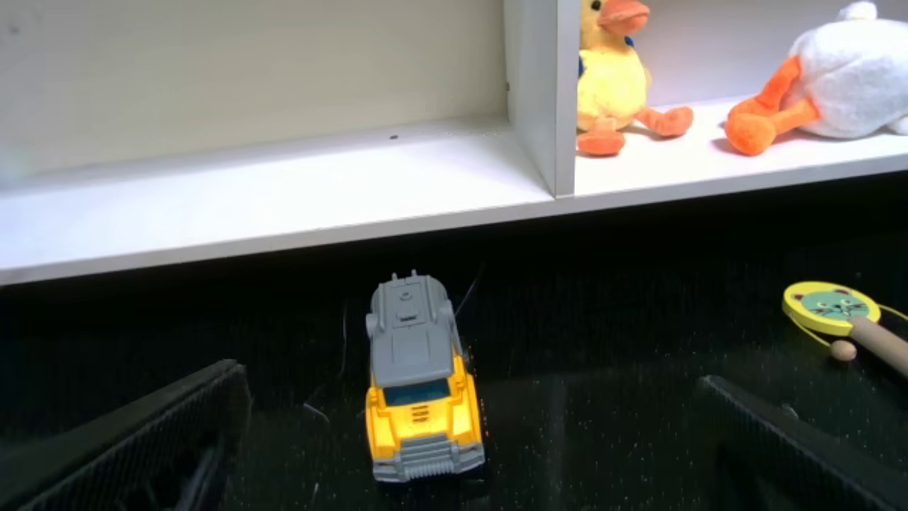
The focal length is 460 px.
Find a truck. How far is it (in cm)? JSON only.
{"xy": [423, 430], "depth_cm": 21.7}
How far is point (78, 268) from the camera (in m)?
0.30
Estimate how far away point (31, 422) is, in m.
0.32
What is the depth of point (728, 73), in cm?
40.2
